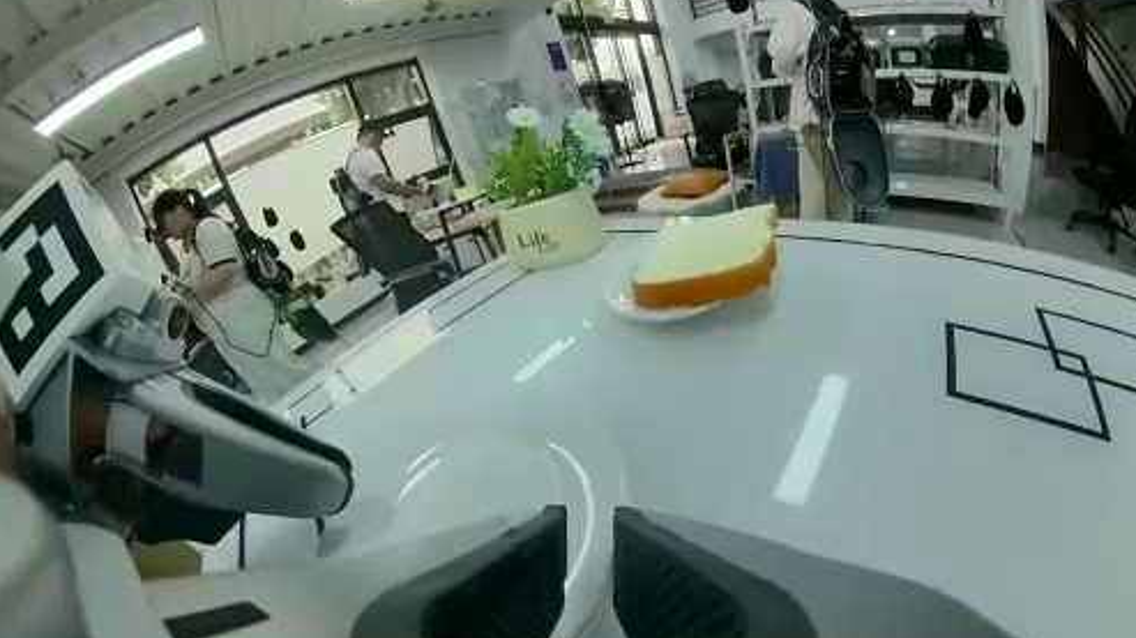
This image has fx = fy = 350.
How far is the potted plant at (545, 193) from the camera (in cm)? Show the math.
Real size: about 14.1 cm
Opposite edges: (540, 266), (550, 140)
Apparent size = sqrt((550 - 540)^2 + (266 - 140)^2) = 126 px
Distance from the camera = focal length * real size / apparent size = 350 * 14.1 / 126 = 39.2 cm
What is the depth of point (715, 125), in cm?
287.9
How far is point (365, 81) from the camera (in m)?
3.029
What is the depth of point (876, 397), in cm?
13.8
